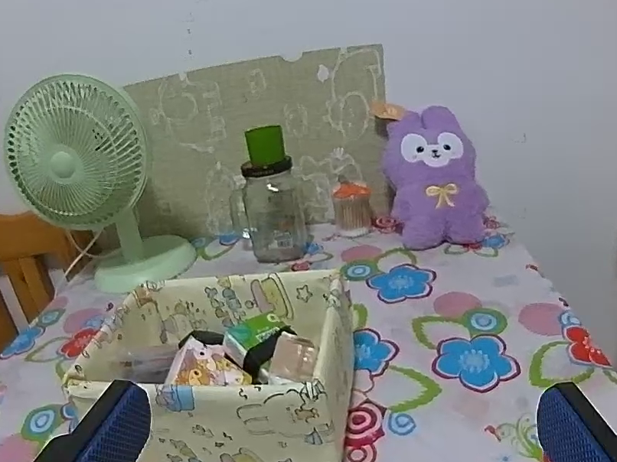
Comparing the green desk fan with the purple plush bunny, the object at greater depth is the purple plush bunny.
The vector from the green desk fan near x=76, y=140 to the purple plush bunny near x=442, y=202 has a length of 18.8 inches.
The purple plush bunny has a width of 4.6 inches.
